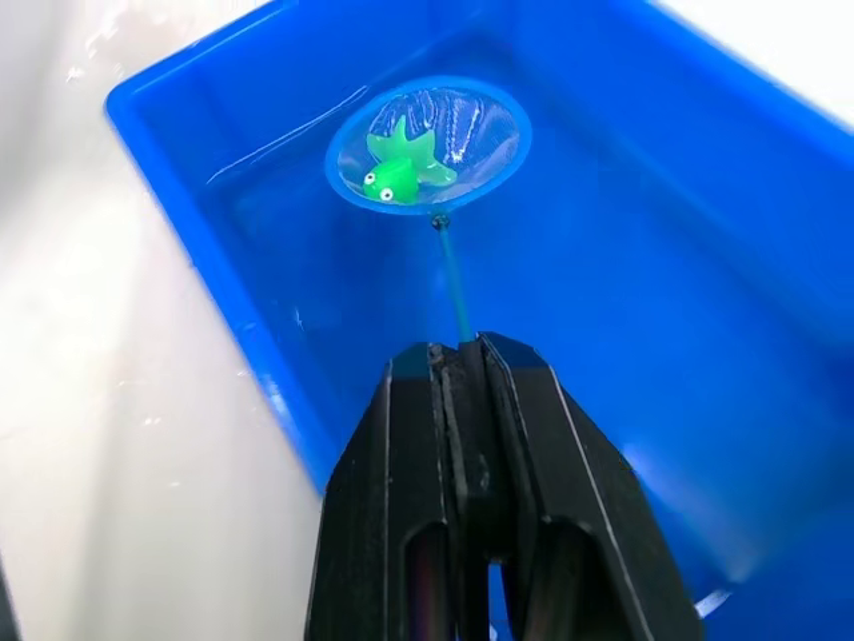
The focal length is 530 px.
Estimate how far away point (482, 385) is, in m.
0.076
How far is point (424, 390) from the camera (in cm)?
7.0
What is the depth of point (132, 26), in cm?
34.1
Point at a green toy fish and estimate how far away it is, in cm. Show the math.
Pixel: (407, 166)
Opposite edges: (364, 182), (434, 146)
Apparent span = sqrt((434 - 364)^2 + (182 - 146)^2) = 79 px
Actual span ≈ 3.0 cm
Depth = focal length * actual span / apparent span = 530 * 3.0 / 79 = 20.1 cm
